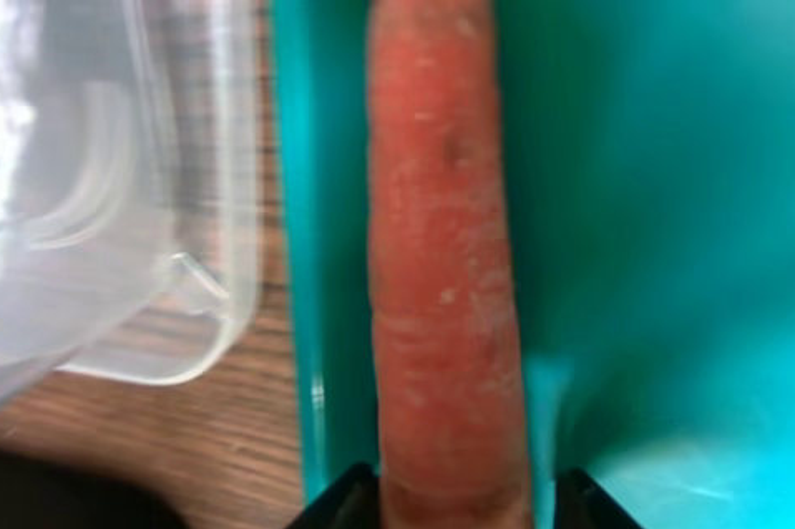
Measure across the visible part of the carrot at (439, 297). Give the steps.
True size ≈ 2.0 cm
Opposite edges: (372, 300), (513, 294)
Size in the image = √((513 - 372)² + (300 - 294)²) = 141 px
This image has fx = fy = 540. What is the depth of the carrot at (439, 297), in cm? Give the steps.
Distance from the camera = focal length × true size / size in the image = 540 × 2.0 / 141 = 7.7 cm
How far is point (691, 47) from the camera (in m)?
0.07
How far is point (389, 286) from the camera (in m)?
0.07
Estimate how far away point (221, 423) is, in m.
0.12
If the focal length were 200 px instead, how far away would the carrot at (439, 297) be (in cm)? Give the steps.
Distance from the camera = focal length × true size / size in the image = 200 × 2.0 / 141 = 2.8 cm
